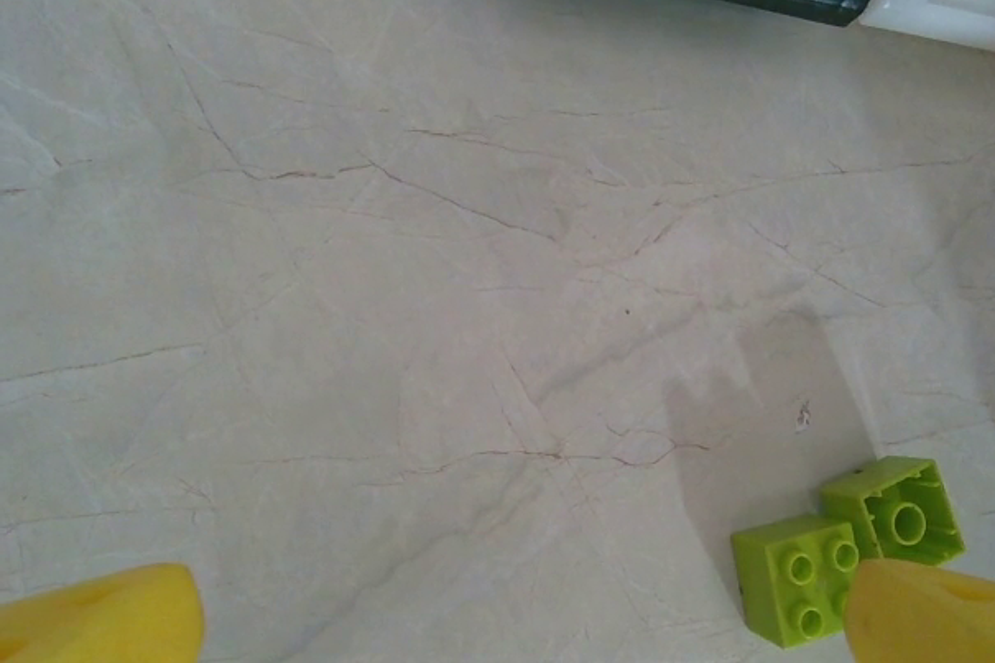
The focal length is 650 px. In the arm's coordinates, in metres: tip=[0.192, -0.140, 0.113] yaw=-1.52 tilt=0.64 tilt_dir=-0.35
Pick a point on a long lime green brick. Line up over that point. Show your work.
Long lime green brick: pixel (893, 499)
Where the gripper would land: (424, 517)
Error right in the image ≈ 0.147 m
Error up in the image ≈ 0.002 m
Image right, in the arm's axes = (cos(yaw), sin(yaw)) = (cos(-1.52), sin(-1.52)) = (0.051, -0.999)
Image up, in the arm's axes = (-sin(yaw), cos(yaw)) = (0.999, 0.051)
Move = error right × image right + error up × image up = 0.147 × (0.051, -0.999) + 0.002 × (0.999, 0.051) = (0.009, -0.147) m
New position = tip + move = (0.192, -0.140) + (0.009, -0.147) = (0.201, -0.287) m
Distance to move = √(0.009² + (-0.147)²) = 0.147 m
Lined up before moving (within 0.02 m)? 0.147 ≥ 0.02, so no
